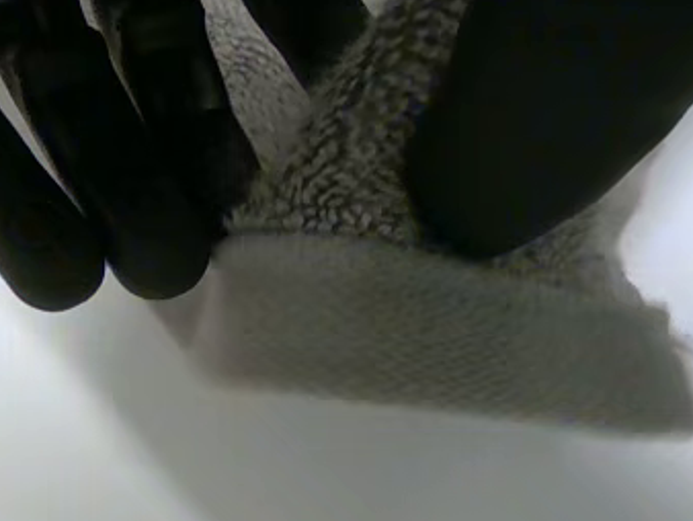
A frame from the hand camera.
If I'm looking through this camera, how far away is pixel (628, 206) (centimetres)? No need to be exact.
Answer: Maybe 16 centimetres.
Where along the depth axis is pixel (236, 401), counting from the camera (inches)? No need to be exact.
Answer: That's 7 inches.
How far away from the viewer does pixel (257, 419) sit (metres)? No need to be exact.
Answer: Depth: 0.19 metres.
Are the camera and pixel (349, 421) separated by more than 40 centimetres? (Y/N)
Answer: N.
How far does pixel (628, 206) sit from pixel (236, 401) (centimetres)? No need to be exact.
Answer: roughly 9 centimetres
